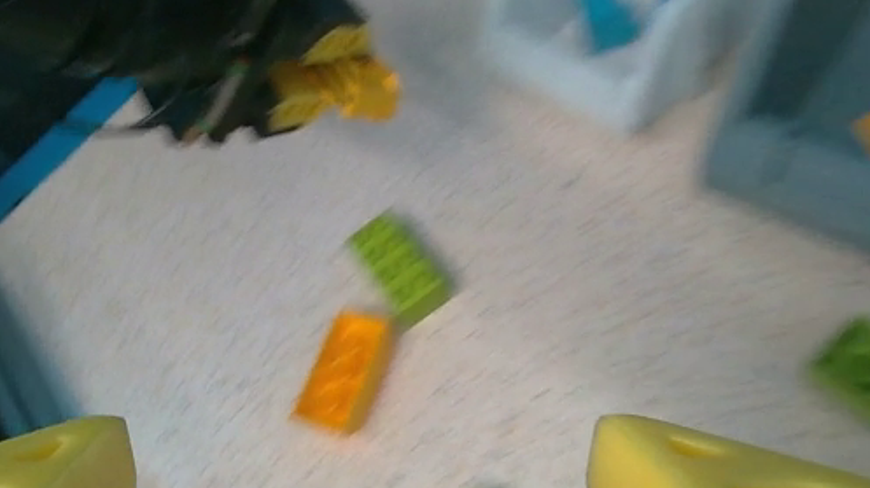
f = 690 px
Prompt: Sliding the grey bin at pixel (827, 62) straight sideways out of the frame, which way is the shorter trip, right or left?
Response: right

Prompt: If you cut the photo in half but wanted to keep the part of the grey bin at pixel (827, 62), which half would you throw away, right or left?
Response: left

